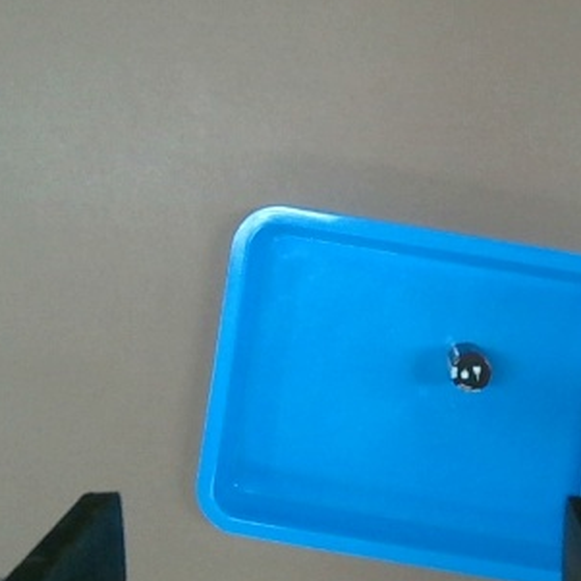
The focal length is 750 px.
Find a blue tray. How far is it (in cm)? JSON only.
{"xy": [348, 444], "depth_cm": 61.3}
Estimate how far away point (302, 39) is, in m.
0.59
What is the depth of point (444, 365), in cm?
60.9
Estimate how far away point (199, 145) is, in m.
0.60
